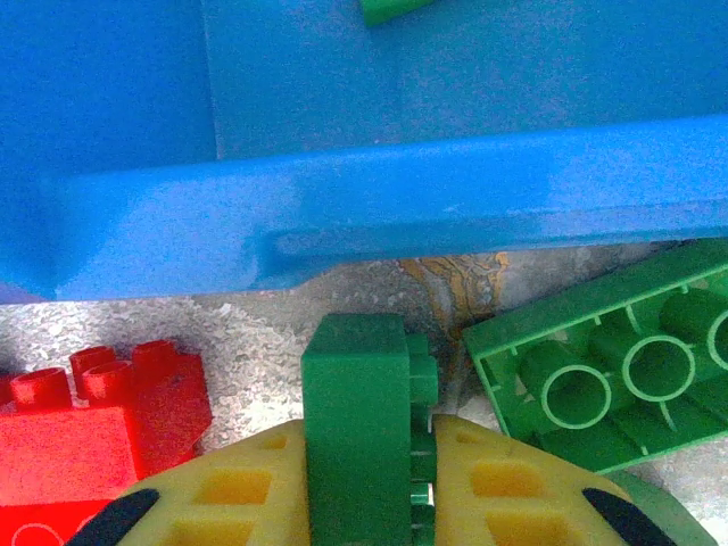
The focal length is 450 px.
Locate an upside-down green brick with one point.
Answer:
(614, 388)

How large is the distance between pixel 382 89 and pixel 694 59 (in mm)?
65

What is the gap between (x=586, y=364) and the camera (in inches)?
3.40

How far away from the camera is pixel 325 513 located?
77 mm

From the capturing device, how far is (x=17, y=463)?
0.285ft

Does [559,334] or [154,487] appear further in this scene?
[559,334]

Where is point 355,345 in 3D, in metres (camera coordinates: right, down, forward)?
(-0.002, 0.013, 0.081)

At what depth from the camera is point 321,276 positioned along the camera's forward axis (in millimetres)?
108

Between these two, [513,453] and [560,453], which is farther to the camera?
[560,453]

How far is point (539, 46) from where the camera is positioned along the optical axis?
0.094 metres

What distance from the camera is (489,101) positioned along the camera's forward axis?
3.78 inches

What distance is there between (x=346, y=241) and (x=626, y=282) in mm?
70

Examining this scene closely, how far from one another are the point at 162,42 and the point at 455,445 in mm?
91

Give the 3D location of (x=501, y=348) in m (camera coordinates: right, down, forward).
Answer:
(0.028, 0.016, 0.092)

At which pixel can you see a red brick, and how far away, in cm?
(91, 421), 8.4 cm

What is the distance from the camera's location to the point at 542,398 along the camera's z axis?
0.086 m

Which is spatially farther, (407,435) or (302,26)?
(302,26)

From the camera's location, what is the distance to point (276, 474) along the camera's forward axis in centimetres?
6.9

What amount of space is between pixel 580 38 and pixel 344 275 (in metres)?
0.073
